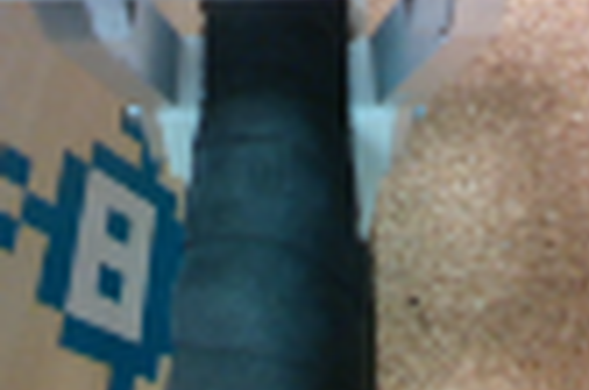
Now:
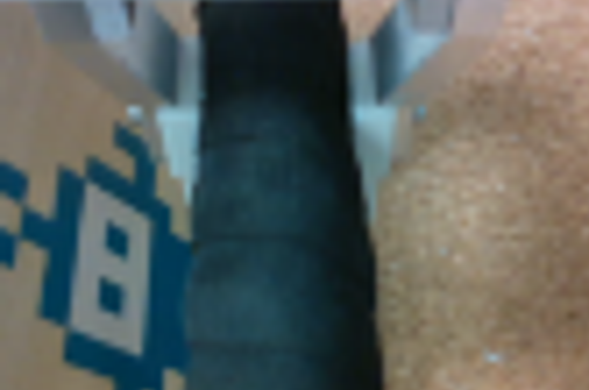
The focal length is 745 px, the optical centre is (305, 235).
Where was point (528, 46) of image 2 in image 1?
out of view
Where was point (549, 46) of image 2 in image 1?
out of view
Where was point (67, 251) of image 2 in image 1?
moved
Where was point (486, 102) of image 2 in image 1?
out of view
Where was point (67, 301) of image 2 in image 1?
moved
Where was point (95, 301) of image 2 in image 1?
moved
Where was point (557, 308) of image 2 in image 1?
out of view
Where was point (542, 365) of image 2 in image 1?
out of view
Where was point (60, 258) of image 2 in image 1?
moved
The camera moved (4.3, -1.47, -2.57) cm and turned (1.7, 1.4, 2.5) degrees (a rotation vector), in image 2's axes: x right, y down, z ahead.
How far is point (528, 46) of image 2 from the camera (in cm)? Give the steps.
In image 1: out of view, so can't triangulate
Estimated depth ≈ 28.9 cm
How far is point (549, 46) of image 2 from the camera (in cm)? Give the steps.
In image 1: out of view, so can't triangulate
Estimated depth ≈ 28.5 cm
